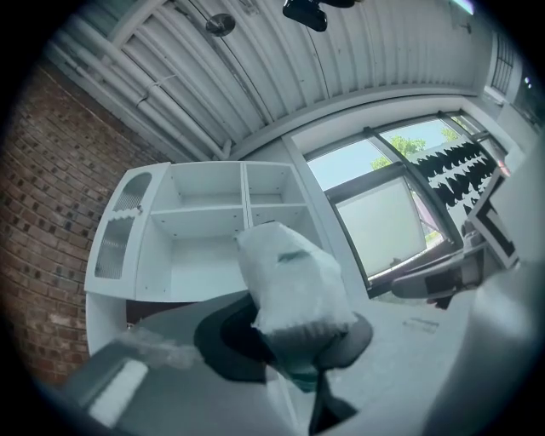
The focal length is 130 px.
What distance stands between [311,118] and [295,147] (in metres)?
0.456

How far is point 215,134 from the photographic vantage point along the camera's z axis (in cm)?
129.6

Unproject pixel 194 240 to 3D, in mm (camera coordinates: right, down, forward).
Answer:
(-423, 106, 608)

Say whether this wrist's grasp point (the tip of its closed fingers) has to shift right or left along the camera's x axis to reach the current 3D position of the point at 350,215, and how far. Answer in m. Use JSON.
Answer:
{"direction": "right", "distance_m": 0.688}

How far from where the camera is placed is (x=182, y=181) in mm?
643

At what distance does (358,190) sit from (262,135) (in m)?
1.141

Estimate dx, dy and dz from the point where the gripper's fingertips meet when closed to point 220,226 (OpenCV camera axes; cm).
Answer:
(-26.1, -2.3, 46.5)

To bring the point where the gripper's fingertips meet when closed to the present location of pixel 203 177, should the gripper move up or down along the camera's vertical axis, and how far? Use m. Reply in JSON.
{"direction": "up", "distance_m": 0.299}

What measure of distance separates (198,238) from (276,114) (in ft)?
5.021

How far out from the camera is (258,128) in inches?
53.69

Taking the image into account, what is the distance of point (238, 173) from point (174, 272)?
2.043ft

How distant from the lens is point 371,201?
104.3 centimetres

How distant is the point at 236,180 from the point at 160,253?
0.551 m

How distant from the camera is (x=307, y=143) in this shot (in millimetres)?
1327

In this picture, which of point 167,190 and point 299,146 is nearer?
point 167,190

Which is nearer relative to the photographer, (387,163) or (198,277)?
(198,277)

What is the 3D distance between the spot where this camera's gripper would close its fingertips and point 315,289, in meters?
0.053

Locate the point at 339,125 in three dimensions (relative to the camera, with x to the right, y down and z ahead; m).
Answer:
(0.714, -1.059, 1.156)

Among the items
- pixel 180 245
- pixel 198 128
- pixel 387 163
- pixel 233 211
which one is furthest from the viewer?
pixel 387 163

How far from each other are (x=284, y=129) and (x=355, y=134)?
88.4cm

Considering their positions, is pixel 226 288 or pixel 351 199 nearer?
pixel 226 288

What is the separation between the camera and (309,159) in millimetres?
1444

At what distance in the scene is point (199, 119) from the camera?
109.0cm

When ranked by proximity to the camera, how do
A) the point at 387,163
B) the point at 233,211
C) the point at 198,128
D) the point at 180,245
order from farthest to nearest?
the point at 387,163 → the point at 198,128 → the point at 180,245 → the point at 233,211

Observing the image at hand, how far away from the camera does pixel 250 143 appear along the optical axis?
131.8 centimetres

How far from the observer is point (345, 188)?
40.80 inches

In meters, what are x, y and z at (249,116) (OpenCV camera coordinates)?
(-0.288, -1.193, 1.222)
